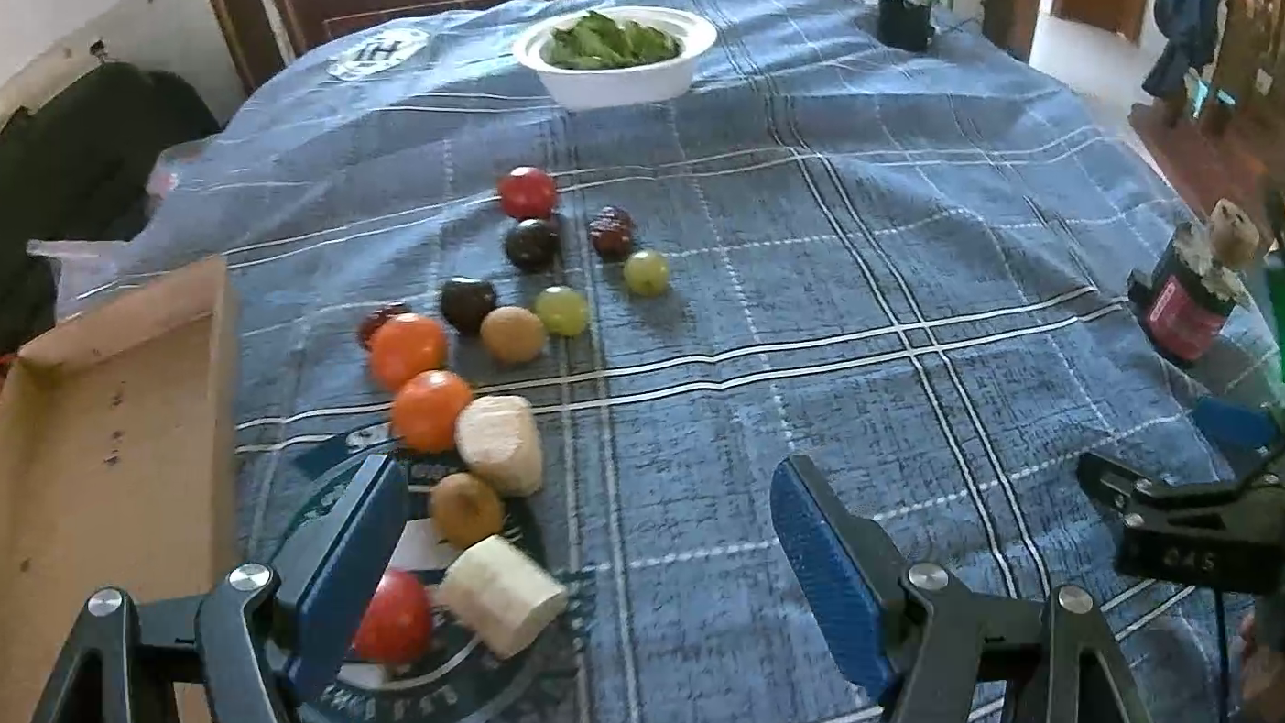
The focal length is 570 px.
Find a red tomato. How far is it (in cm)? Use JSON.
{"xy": [392, 618], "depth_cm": 15.2}
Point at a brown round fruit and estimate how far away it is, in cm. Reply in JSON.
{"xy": [465, 509], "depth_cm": 18.4}
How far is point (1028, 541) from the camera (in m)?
0.154
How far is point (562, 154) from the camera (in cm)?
37.0
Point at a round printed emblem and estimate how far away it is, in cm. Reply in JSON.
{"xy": [431, 690], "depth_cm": 15.5}
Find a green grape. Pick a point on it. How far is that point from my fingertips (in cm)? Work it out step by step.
Where the fingertips would meet: at (588, 457), depth: about 13.1 cm
Green grape: at (564, 310), depth: about 25.2 cm
Ahead = object depth - fingertip depth = 25.2 - 13.1 = 12.1 cm
Right of the fingertips: about -1.1 cm
Down from the fingertips: about -3.5 cm
Total distance = sqrt(ahead^2 + right^2 + down^2) = sqrt(12.1^2 + (-1.1)^2 + (-3.5)^2) = 12.6 cm
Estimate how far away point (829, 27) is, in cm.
49.9
